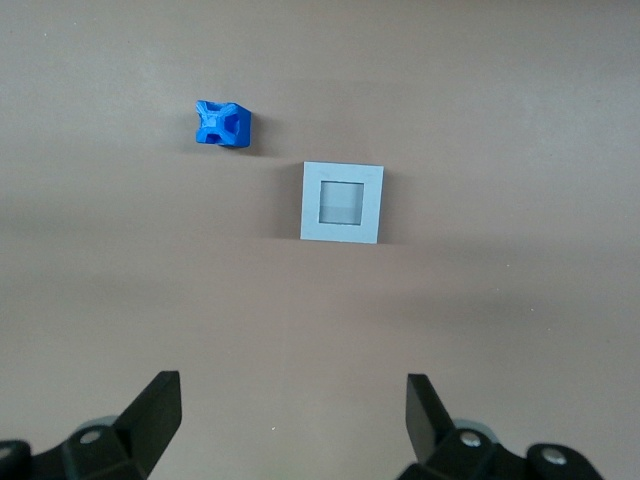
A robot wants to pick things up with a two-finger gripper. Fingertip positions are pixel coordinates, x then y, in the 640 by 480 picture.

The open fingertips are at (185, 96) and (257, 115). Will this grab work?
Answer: Yes

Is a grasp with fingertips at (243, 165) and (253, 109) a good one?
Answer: No

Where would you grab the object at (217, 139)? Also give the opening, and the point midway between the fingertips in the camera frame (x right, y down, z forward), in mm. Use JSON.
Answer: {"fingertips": [[205, 93], [234, 155]], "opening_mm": 75, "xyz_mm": [-120, -133, 441]}

